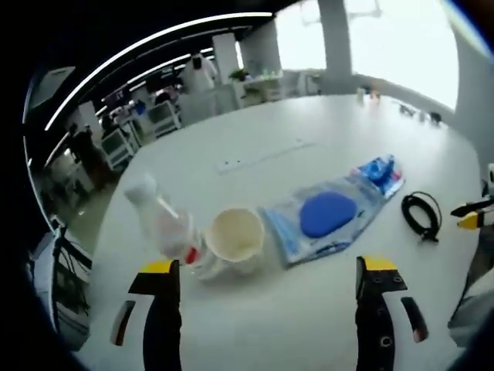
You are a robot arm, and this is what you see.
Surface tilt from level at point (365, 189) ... 22 degrees
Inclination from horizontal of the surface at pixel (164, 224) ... 68 degrees
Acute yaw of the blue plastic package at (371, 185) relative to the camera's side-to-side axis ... 19 degrees
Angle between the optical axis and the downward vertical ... 50 degrees
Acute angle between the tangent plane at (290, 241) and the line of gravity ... 80 degrees
